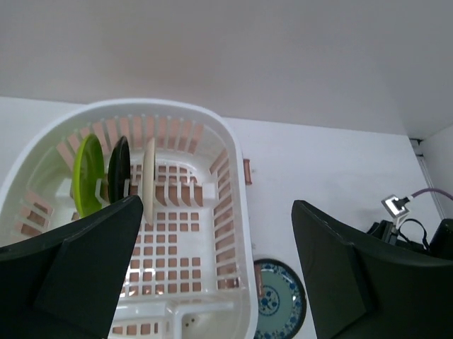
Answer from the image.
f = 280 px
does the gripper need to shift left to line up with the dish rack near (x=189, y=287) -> yes
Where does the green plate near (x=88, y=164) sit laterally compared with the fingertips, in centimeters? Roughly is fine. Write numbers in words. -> left by twenty-two centimetres
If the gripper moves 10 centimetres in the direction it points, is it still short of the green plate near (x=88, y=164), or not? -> yes
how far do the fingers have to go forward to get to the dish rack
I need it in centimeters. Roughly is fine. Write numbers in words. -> seven centimetres
